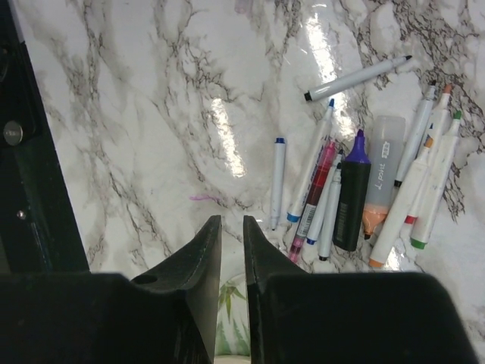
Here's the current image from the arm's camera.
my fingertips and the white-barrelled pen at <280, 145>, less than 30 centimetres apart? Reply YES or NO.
YES

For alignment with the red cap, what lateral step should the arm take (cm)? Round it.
14 right

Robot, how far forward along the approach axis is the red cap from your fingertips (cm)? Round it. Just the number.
5

